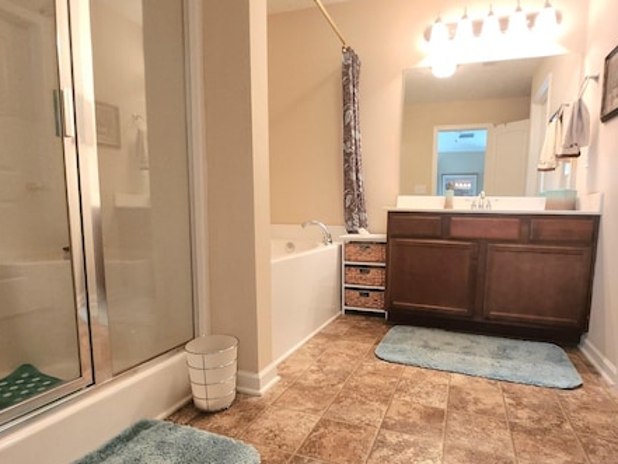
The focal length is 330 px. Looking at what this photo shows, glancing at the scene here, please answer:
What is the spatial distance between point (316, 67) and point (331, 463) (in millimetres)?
2709

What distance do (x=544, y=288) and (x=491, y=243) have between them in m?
0.39

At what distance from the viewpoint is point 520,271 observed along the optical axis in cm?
184

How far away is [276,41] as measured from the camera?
2.88 metres

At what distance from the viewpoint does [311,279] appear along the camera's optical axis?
207 cm

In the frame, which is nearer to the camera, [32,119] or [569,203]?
[32,119]

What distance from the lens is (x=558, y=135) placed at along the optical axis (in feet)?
6.58

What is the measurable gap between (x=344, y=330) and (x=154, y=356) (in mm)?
1164

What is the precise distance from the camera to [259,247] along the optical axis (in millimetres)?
1426

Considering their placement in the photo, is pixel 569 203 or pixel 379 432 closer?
pixel 379 432

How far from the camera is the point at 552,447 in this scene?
40.4 inches

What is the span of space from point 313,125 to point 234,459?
2403mm

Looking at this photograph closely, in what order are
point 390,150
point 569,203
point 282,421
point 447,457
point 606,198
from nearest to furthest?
point 447,457 < point 282,421 < point 606,198 < point 569,203 < point 390,150

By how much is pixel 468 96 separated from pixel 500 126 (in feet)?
1.09

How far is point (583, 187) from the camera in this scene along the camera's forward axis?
74.3 inches

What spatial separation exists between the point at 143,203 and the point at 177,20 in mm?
777

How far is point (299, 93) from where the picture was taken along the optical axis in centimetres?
284

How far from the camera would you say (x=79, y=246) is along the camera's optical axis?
120 cm

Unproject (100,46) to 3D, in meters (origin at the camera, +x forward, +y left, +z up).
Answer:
(1.27, 0.74, 0.67)

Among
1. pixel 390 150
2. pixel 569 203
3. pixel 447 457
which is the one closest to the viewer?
pixel 447 457

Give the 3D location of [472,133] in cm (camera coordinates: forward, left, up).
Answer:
(234, -124, 74)

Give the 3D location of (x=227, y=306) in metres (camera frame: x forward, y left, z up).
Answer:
(1.49, 0.34, -0.32)

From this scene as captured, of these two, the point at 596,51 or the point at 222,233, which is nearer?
the point at 222,233
